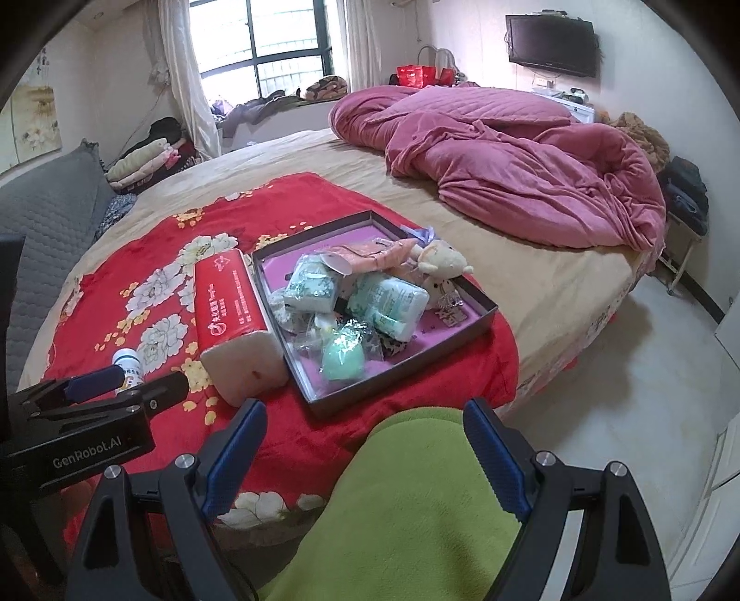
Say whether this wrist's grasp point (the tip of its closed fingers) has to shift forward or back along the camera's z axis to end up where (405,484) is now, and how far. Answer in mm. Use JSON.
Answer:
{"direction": "forward", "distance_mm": 32}

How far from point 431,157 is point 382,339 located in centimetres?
47.6

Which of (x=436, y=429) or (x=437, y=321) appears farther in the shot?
(x=437, y=321)

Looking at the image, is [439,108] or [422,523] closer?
[422,523]

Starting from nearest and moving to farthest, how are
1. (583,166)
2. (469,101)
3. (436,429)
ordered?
(436,429)
(583,166)
(469,101)

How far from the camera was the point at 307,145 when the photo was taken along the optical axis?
46.42 inches

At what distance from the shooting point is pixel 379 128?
0.83 meters

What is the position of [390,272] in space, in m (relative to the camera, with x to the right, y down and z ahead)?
(0.025, -0.055, 0.305)

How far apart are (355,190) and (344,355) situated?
55.3 centimetres

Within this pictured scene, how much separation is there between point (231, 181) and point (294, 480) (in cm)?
107.4

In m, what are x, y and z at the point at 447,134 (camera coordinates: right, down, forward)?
(0.181, -0.429, 0.523)

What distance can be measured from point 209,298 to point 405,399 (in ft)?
0.75

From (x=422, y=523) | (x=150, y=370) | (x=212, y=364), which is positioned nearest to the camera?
(x=422, y=523)

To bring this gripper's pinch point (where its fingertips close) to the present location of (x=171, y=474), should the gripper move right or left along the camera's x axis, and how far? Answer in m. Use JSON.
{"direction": "left", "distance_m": 0.060}

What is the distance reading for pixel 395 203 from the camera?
584mm

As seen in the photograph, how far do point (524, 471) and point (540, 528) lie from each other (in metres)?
0.02

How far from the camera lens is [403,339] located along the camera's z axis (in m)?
0.28

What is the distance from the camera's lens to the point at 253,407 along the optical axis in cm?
10.3

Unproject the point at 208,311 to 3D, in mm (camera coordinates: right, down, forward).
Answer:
(-160, -11, 255)

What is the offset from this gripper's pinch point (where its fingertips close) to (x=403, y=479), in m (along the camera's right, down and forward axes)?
(0.023, 0.067, 0.038)

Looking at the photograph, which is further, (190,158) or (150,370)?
(190,158)

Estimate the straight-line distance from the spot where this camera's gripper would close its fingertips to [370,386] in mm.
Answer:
129

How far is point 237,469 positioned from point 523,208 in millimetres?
527

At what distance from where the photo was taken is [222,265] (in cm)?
31.5

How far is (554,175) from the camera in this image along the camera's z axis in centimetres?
44.7

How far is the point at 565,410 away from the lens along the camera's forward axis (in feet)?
2.23

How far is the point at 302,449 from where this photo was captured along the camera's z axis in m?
0.24
